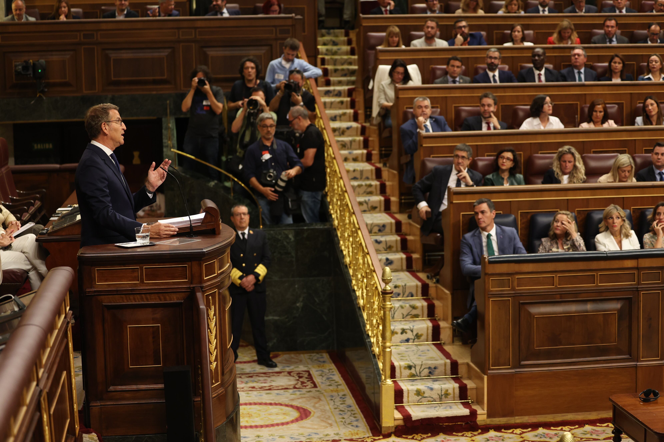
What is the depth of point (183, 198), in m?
6.16
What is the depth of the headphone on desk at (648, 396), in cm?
738.7
